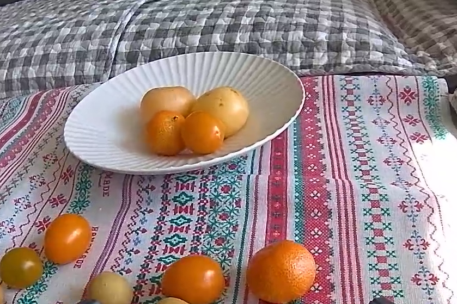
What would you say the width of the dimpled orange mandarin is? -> Around 4.0 cm.
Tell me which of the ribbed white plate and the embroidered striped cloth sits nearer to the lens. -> The embroidered striped cloth.
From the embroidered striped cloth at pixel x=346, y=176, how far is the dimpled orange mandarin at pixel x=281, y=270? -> Around 12.3 cm.
